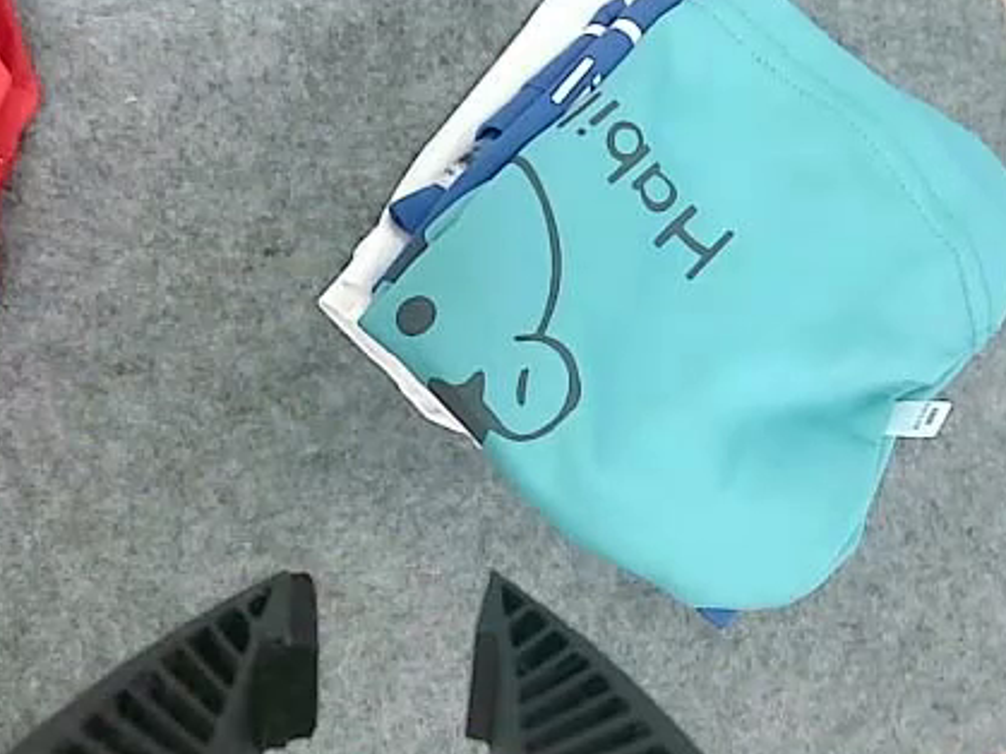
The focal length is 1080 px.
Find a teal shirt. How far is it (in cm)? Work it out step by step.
Position in the image: (755, 358)
Endpoints: (545, 512), (882, 80)
Size in pixels = sqrt((882 - 545)^2 + (512 - 80)^2) = 548 px
Physical size ≈ 16.1 cm
Distance = focal length * physical size / size in pixels = 1080 * 16.1 / 548 = 31.7 cm
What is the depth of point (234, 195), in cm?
31.3
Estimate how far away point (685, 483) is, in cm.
28.7
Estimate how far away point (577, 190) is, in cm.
29.7
